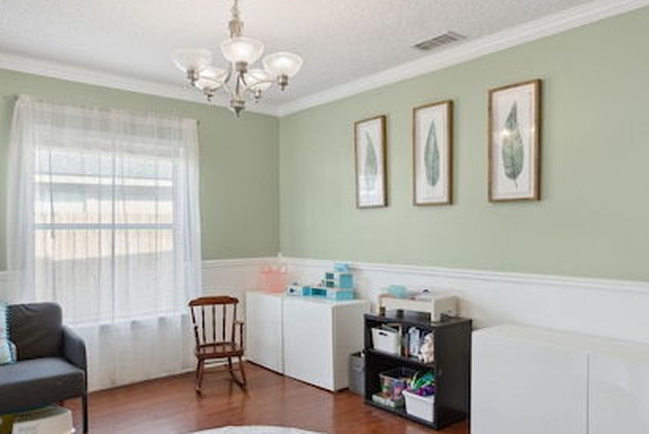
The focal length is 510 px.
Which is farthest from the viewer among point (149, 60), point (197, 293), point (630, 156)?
point (197, 293)

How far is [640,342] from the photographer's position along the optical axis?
2867mm

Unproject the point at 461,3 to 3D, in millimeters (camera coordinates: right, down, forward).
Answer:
(788, -1235, 3025)

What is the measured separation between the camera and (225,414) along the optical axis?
11.6 feet

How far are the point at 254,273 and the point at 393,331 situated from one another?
6.31 feet

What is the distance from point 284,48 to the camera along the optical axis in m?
3.66

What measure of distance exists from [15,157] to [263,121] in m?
2.39

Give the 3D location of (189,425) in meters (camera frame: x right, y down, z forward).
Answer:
(-0.92, 1.41, 3.34)

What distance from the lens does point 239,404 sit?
3739mm

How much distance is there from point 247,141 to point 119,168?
1389 millimetres

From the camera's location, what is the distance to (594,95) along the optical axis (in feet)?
10.1

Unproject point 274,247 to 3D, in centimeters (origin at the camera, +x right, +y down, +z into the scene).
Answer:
(-54, 33, 535)

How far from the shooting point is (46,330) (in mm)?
3547

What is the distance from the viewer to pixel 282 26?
326 cm

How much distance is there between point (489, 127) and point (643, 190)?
1026mm

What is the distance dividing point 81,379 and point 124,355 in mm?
1061

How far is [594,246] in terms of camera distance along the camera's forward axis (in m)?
3.08

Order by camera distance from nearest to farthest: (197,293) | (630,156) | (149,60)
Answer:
(630,156)
(149,60)
(197,293)

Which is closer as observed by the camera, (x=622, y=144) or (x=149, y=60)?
(x=622, y=144)

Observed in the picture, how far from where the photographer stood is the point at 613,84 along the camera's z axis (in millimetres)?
3013

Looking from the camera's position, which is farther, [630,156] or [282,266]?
[282,266]

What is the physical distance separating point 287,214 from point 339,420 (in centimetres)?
240

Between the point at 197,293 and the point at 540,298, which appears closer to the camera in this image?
the point at 540,298
